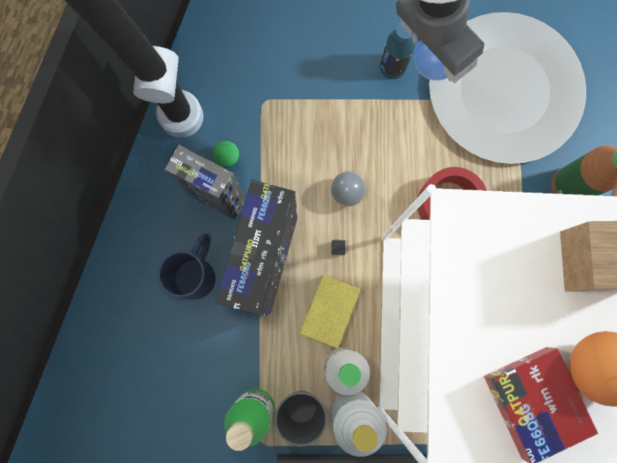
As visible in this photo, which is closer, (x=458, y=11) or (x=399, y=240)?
(x=458, y=11)

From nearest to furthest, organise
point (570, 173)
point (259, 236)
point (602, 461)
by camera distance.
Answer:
point (602, 461), point (259, 236), point (570, 173)

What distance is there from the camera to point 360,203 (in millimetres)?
967

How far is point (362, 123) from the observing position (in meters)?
0.987

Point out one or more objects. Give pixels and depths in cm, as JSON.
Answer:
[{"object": "bottle", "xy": [397, 53], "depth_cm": 90.7}, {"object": "box", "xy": [540, 405], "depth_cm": 53.3}]

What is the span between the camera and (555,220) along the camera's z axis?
0.587 m

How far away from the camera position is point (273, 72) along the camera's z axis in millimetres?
1000

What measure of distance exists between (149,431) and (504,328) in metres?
0.597

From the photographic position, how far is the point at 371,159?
0.978 meters

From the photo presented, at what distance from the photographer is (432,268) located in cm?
57.9

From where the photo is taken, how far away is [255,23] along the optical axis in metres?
1.013

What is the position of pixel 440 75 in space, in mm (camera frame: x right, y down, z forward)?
(154, -183, 685)

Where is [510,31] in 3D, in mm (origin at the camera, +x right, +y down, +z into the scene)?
(345, -343, 1001)

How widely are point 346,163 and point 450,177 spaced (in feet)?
0.561

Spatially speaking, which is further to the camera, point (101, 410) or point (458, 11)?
point (101, 410)

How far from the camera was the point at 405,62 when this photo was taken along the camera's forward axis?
0.938 metres

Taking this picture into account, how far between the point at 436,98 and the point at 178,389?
63.2cm

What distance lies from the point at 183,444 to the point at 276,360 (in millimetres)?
192
